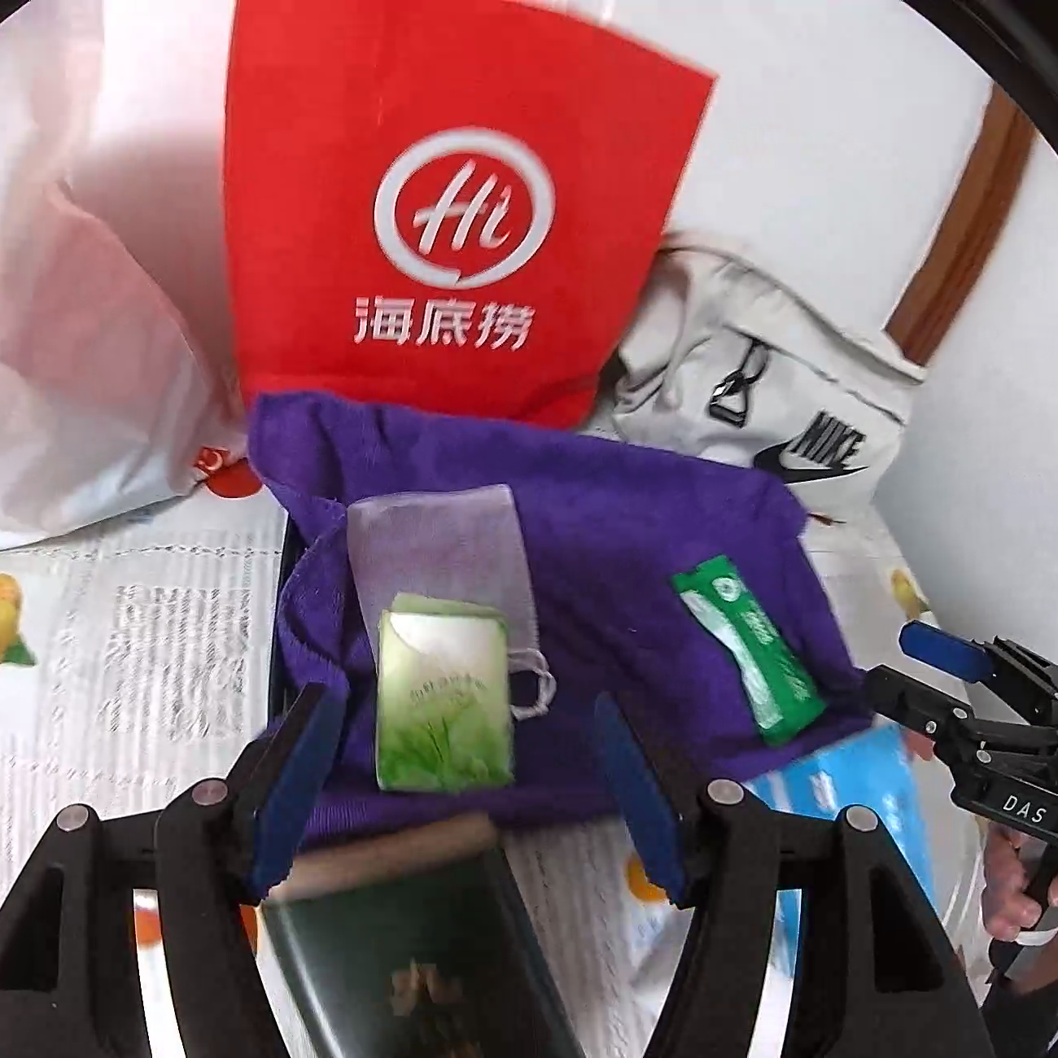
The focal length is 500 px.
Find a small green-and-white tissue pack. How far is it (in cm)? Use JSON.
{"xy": [441, 670], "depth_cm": 19.6}
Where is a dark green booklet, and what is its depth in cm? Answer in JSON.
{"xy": [418, 964], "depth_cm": 11.0}
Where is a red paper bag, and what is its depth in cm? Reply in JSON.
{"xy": [450, 185], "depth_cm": 17.9}
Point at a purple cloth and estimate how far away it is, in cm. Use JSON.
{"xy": [613, 519], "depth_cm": 30.9}
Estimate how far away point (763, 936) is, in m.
0.04
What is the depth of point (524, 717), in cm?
22.2
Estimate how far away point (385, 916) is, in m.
0.12
